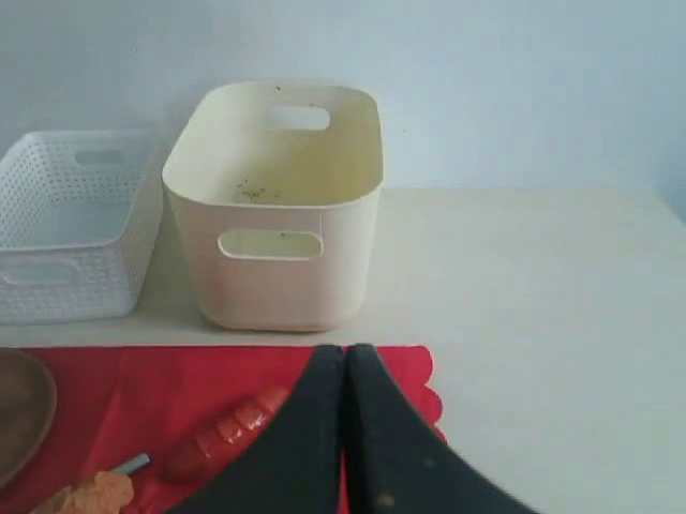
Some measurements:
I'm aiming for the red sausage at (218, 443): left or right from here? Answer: Left, as far as I can tell.
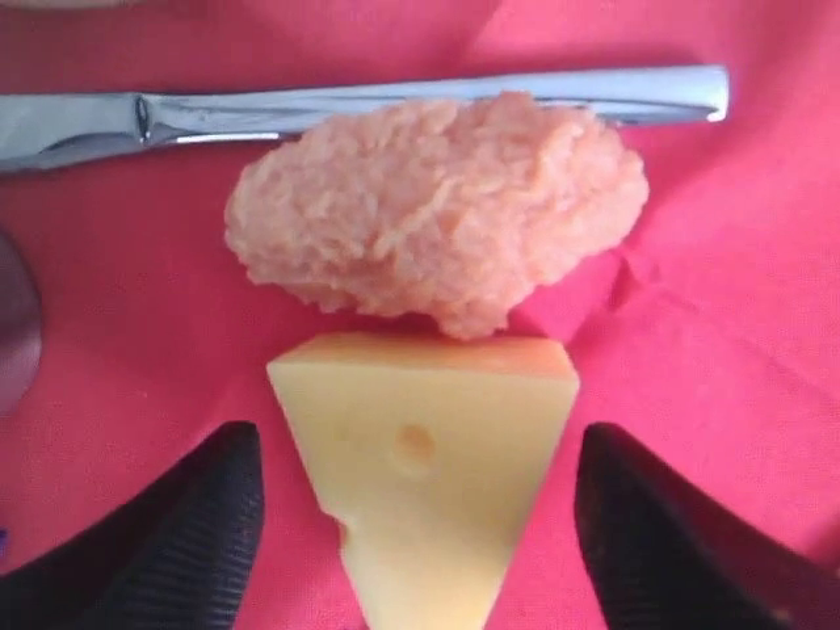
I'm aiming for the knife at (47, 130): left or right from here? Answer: Left, as far as I can tell.
